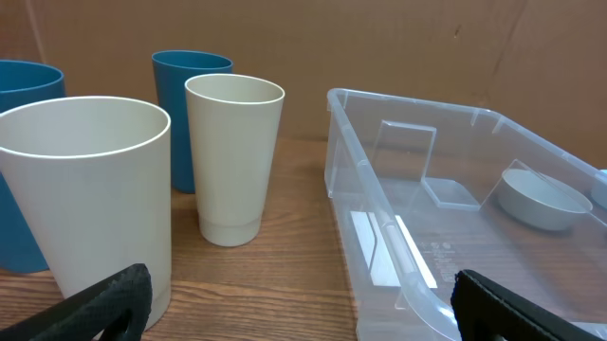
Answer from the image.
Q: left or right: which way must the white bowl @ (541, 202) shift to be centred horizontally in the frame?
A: Left
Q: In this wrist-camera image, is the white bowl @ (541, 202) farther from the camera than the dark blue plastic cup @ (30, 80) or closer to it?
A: Farther
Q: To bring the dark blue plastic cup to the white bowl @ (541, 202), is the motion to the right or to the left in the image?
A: Right
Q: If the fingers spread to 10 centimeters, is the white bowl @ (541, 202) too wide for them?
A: No
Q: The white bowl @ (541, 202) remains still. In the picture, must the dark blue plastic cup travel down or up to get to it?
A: Down
